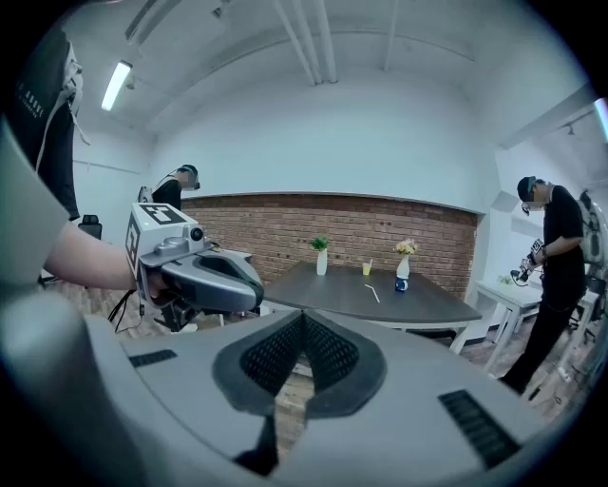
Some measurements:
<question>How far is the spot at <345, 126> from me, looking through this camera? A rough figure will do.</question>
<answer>Approximately 1.14m.</answer>
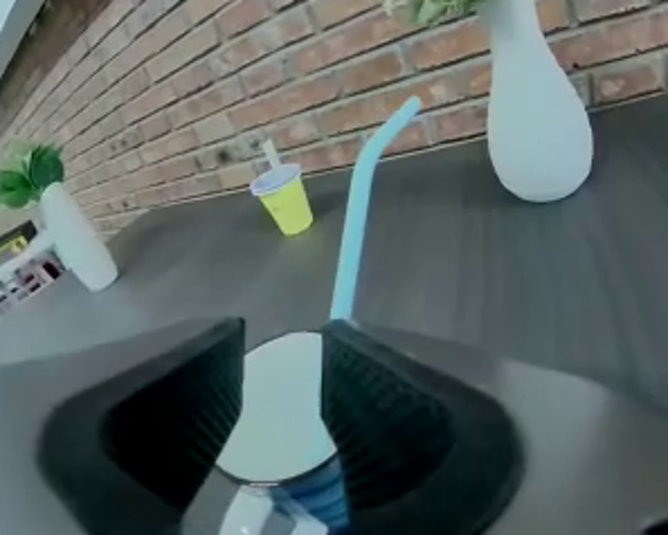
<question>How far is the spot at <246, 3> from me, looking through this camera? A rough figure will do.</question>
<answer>Approximately 0.44m.</answer>
